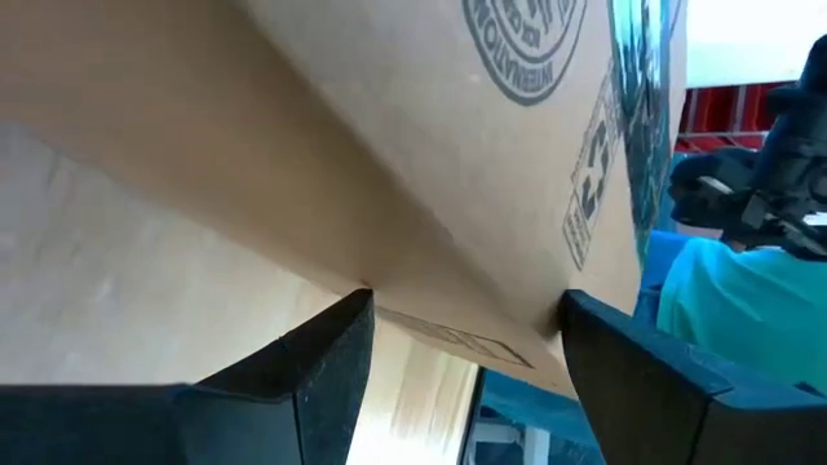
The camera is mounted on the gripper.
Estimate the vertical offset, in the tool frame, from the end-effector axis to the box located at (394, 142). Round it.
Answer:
up by 5 cm
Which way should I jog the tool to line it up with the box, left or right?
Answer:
left
